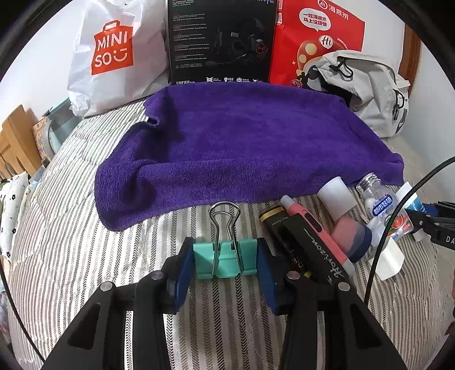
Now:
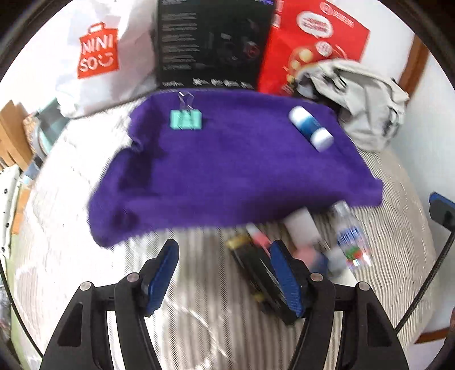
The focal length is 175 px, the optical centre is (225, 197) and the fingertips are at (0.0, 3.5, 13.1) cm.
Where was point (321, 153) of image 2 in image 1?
[340, 136]
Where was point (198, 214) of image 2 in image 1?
[225, 187]
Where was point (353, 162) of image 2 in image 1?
[372, 144]
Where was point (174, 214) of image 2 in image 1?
[197, 186]
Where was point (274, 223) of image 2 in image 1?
[308, 197]
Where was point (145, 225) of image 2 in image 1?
[162, 199]
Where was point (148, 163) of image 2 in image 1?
[165, 143]
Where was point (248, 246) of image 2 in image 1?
[286, 218]
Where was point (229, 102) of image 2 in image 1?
[244, 93]
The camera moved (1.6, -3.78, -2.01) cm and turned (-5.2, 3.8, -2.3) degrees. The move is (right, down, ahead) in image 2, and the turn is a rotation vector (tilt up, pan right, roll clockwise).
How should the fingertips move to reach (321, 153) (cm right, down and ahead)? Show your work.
Same point in image 1: (340, 136)
Lens distortion: too large to triangulate
Depth ≈ 24.2 cm
Right of the camera ≈ 15.3 cm
Down from the camera ≈ -7.0 cm
From the fingertips = (right, down, depth) − fingertips = (15.3, -7.0, 24.2) − (0.0, 3.5, 13.1) = (15.3, -10.5, 11.1) cm
Would closing now pinch that exact spot? no
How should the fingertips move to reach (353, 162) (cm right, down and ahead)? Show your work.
Same point in image 1: (372, 144)
Lens distortion: too large to triangulate
Depth ≈ 21.9 cm
Right of the camera ≈ 20.5 cm
Down from the camera ≈ -5.5 cm
From the fingertips = (right, down, depth) − fingertips = (20.5, -5.5, 21.9) − (0.0, 3.5, 13.1) = (20.5, -9.0, 8.8) cm
Would closing now pinch that exact spot? no
